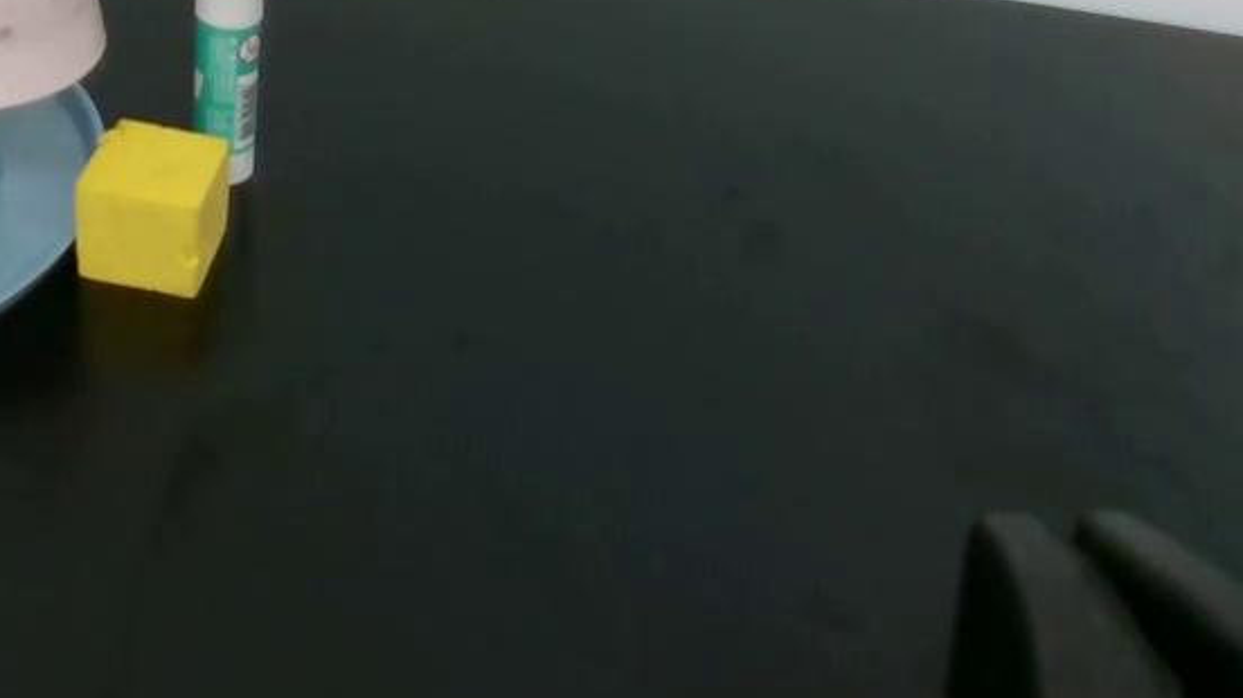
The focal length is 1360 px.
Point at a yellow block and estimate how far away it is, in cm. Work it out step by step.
Position in the image: (154, 183)
Edge pixels: (137, 286), (166, 129)
Apparent size = √((166 - 137)² + (286 - 129)²) = 160 px
True size ≈ 4.4 cm
Depth = focal length · true size / apparent size = 1360 · 4.4 / 160 = 37.4 cm
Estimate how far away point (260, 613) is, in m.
0.307
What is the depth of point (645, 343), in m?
0.395
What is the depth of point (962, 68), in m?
0.548
